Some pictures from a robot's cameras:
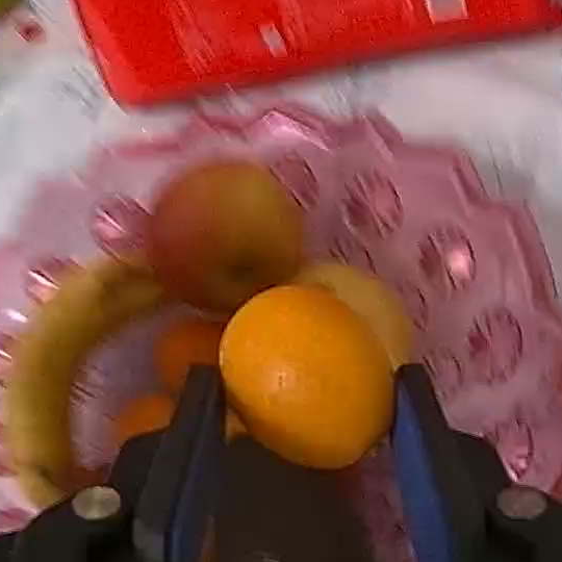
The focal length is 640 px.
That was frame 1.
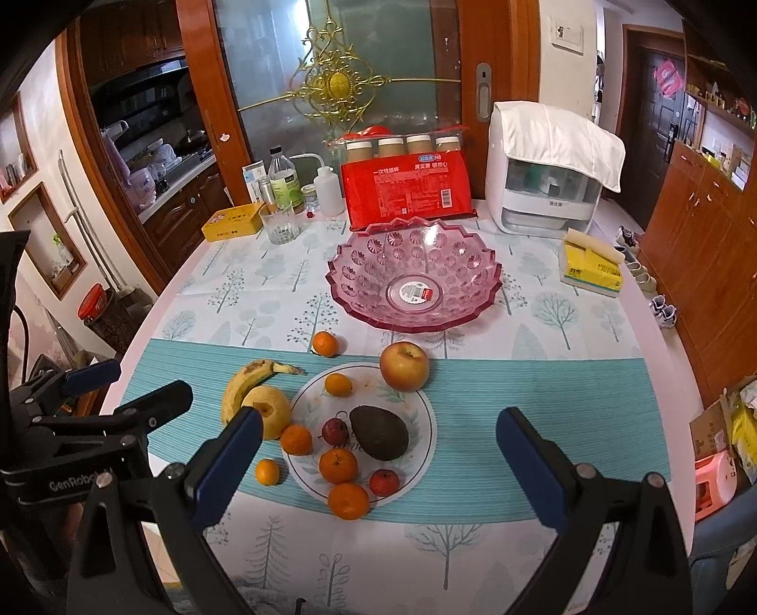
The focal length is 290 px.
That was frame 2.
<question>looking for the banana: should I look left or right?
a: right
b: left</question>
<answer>b</answer>
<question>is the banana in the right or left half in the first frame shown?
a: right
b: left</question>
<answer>b</answer>
